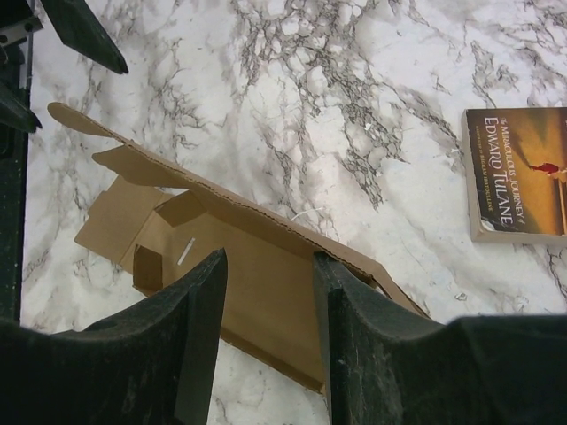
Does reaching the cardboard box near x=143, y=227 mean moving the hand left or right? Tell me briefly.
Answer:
Left, I think.
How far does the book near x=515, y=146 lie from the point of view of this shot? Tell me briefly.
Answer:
Depth: 0.307 metres.
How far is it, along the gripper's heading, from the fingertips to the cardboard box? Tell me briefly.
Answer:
About 0.138 metres along the axis.
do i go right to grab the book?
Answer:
Yep.
